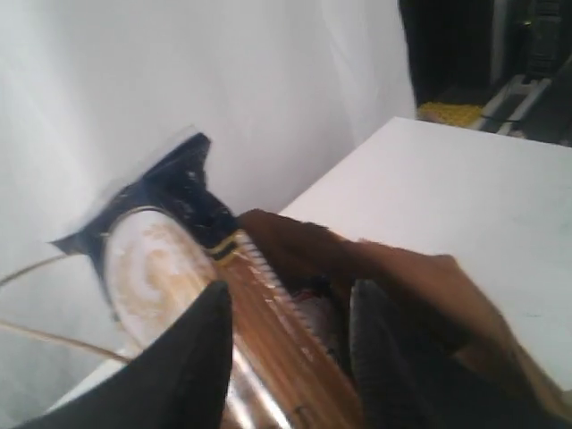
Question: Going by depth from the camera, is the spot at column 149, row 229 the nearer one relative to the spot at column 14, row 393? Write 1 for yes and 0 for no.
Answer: 1

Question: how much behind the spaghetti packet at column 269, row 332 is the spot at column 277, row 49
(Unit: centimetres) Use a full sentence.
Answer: The range offset of the spot at column 277, row 49 beyond the spaghetti packet at column 269, row 332 is 52.9 centimeters.

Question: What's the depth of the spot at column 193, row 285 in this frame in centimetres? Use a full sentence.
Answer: The spot at column 193, row 285 is at a depth of 18.6 centimeters.

